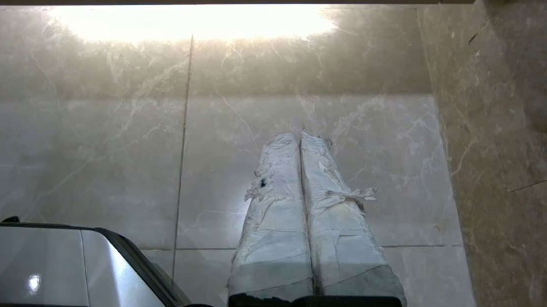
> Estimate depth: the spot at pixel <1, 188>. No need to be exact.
Around 64 centimeters.
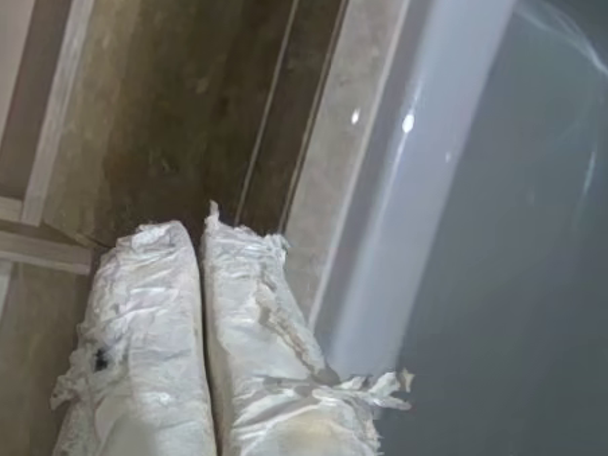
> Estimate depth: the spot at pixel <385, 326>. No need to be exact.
Around 58 centimeters.
